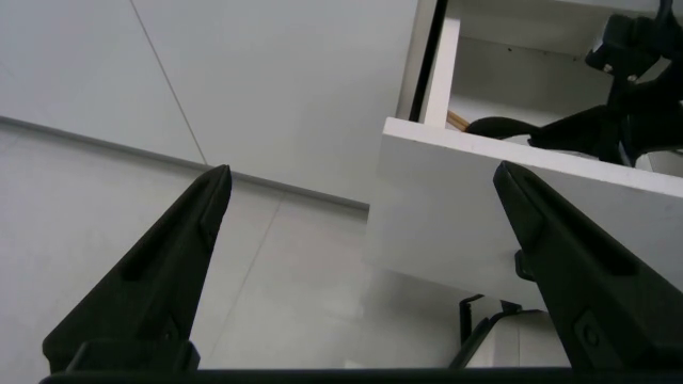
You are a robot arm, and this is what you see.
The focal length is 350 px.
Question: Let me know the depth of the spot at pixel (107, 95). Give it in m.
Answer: I'd estimate 0.566 m.

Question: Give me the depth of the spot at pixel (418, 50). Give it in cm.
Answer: About 39.9 cm from the camera.

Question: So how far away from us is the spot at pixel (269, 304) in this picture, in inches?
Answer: It's roughly 27.0 in from the lens.

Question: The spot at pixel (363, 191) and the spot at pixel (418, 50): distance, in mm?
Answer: Roughly 263 mm.

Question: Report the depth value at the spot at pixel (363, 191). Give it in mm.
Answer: It's roughly 603 mm from the lens.

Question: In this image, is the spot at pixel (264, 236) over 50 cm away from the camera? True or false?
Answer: true

